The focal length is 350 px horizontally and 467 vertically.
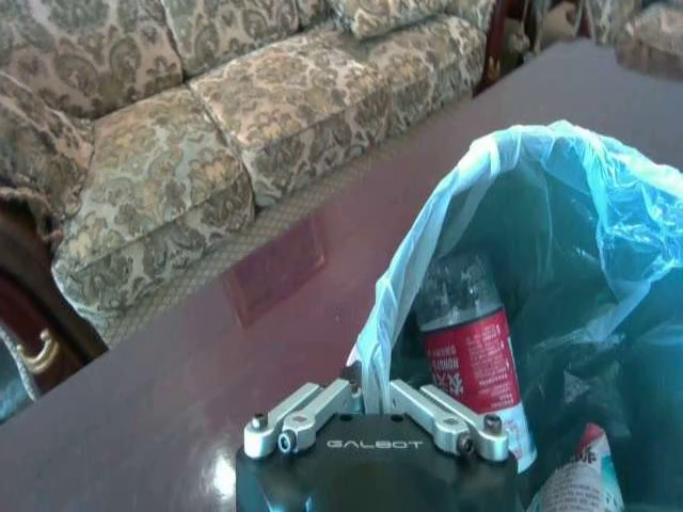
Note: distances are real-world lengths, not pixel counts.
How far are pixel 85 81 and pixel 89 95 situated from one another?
34 mm

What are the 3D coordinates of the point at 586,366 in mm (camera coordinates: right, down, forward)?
(186, 63, 265)

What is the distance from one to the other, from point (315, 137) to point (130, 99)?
728mm

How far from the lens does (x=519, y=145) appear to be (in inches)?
9.10

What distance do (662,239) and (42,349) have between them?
1251 mm

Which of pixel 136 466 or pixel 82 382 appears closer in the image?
pixel 136 466

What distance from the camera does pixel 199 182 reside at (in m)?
0.98

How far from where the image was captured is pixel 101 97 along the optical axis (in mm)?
1217

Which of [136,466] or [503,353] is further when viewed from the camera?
[136,466]

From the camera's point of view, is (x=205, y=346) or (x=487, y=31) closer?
(x=205, y=346)

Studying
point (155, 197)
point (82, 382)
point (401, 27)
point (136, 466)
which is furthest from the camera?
point (401, 27)

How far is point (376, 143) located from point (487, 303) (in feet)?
3.48

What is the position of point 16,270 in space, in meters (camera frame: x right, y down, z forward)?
(-0.787, 0.024, 0.826)

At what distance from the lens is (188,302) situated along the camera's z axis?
64.6 cm

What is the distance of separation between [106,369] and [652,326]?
0.71 metres

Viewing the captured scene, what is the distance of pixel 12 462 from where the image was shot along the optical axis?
50.6cm

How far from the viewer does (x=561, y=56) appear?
3.506 ft

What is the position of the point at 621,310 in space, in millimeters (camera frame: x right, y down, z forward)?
(197, 29, 245)

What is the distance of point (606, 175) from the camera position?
230 mm

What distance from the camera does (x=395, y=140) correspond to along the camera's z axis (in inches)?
51.40

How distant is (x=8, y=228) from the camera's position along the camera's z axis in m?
0.80

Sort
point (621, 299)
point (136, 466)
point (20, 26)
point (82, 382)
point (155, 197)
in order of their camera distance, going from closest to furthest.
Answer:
point (621, 299)
point (136, 466)
point (82, 382)
point (155, 197)
point (20, 26)

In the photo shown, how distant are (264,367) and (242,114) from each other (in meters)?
0.76
